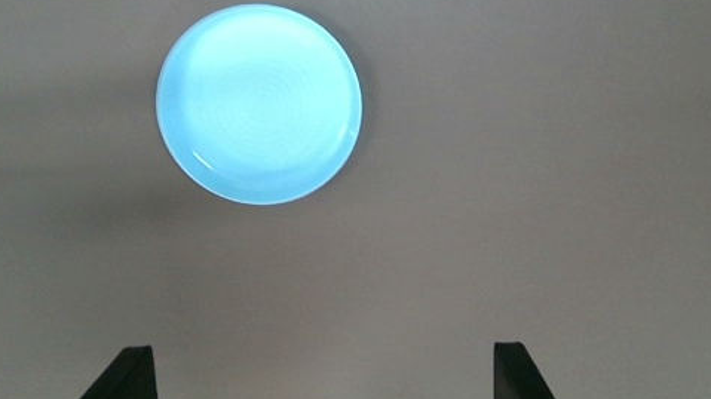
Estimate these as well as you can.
**Lateral shift needed to align the end effector with the plate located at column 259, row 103?**
Left by 8.2 cm.

**In the gripper's own frame, what's the up/down move from the current aim to the plate?**
Up by 5.6 cm.

**What's the remaining forward stroke to the plate?**
37.9 cm.

